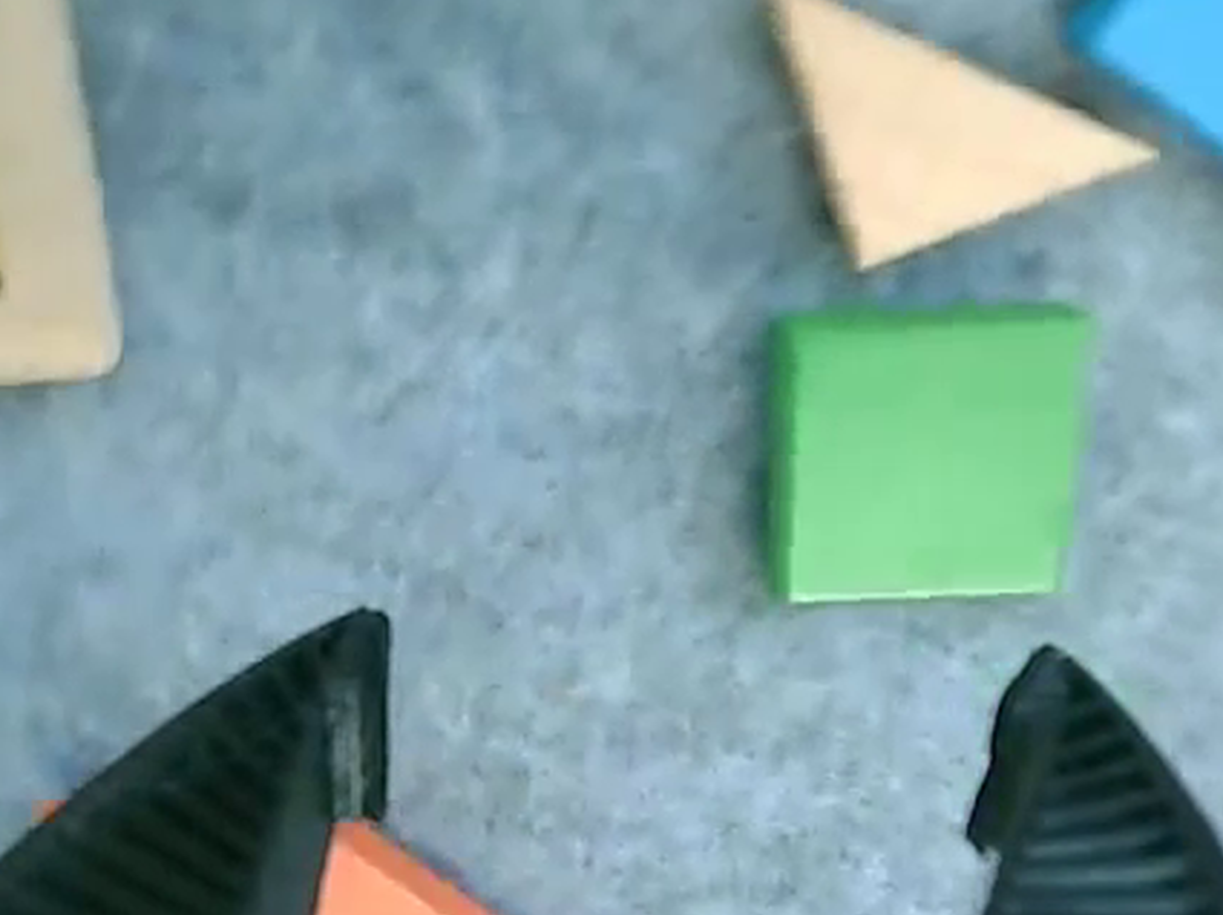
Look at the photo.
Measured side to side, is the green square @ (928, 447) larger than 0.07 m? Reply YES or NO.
NO
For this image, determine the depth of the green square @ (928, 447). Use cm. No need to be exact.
That's 15 cm.
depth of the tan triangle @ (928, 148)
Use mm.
Its depth is about 140 mm.
